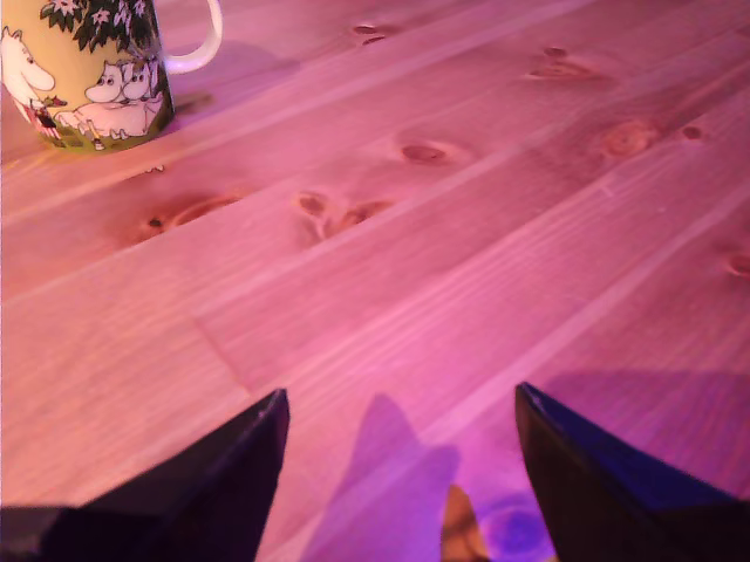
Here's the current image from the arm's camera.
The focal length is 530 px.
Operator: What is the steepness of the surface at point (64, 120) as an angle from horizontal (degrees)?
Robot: 80
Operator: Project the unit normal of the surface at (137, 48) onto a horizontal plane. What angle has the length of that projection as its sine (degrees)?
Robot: 81
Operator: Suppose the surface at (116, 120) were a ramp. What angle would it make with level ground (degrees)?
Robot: 81
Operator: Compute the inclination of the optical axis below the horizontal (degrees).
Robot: 48
